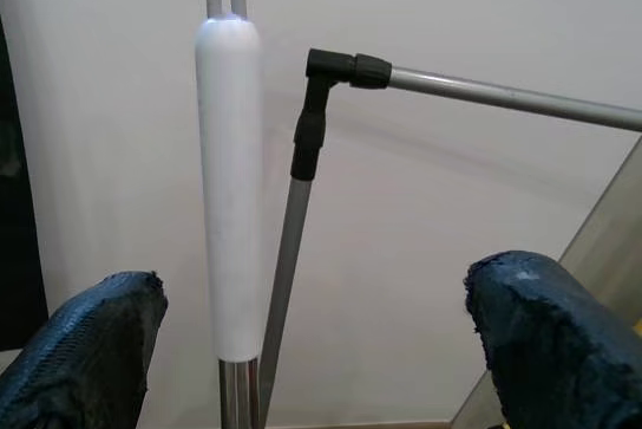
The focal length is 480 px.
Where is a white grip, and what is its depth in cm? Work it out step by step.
Pixel: (242, 160)
Edges: (203, 189), (260, 188)
Size in the image = √((260 − 203)² + (189 − 188)²) = 57 px
Actual size ≈ 2.0 cm
Depth = focal length × actual size / size in the image = 480 × 2.0 / 57 = 16.8 cm
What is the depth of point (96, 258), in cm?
58.6
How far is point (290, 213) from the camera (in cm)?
45.1
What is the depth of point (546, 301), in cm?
7.4
